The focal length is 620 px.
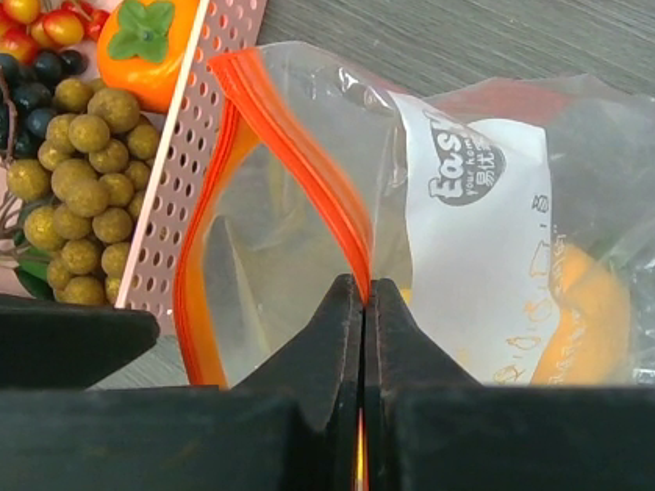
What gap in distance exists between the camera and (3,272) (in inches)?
17.51

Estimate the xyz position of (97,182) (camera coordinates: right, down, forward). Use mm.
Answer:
(-130, -36, 358)

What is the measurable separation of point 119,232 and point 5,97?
0.117 m

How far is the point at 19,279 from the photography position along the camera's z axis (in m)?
0.425

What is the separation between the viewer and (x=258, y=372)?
0.090 m

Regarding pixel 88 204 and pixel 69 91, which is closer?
pixel 88 204

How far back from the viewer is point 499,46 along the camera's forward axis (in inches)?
14.74

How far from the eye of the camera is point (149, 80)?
14.70 inches

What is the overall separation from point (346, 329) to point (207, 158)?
299 millimetres

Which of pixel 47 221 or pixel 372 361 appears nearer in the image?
pixel 372 361

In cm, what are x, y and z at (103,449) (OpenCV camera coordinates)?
(-1.2, 1.1, 3.4)

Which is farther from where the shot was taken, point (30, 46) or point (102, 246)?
point (30, 46)

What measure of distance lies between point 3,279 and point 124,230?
0.139 meters

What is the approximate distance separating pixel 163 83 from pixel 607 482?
37.7 centimetres

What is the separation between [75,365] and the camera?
214 mm

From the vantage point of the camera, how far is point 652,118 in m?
0.331

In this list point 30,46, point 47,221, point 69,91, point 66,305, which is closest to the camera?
point 66,305

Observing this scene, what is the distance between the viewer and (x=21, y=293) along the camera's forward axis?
1.440 feet

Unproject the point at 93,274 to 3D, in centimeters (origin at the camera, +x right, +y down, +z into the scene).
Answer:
(-13.9, 1.7, 37.7)

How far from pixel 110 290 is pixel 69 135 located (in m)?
0.093

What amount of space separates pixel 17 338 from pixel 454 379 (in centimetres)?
15.8

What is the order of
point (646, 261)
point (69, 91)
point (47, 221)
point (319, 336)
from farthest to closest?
1. point (69, 91)
2. point (47, 221)
3. point (646, 261)
4. point (319, 336)

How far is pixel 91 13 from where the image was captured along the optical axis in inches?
17.45
